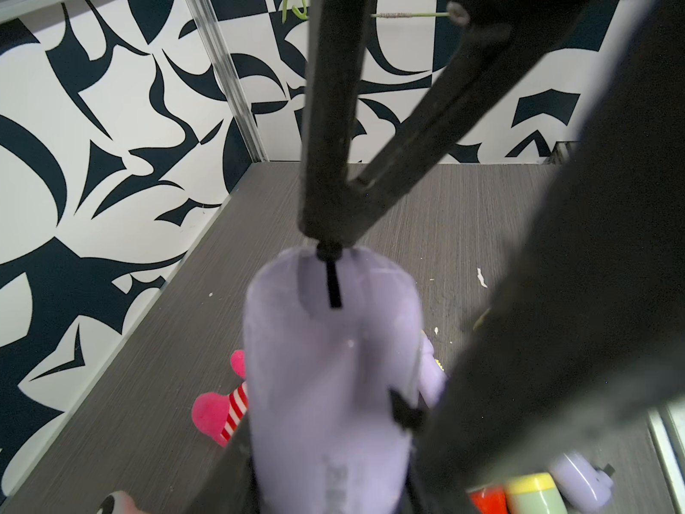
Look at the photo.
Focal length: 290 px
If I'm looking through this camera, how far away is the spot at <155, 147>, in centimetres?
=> 52.7
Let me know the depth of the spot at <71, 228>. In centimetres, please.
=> 40.8
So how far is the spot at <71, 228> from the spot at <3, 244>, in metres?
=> 0.077
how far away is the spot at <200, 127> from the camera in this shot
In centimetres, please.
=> 62.6
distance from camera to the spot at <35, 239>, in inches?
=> 14.5
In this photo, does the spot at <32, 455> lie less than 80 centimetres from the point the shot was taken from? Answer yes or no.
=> yes
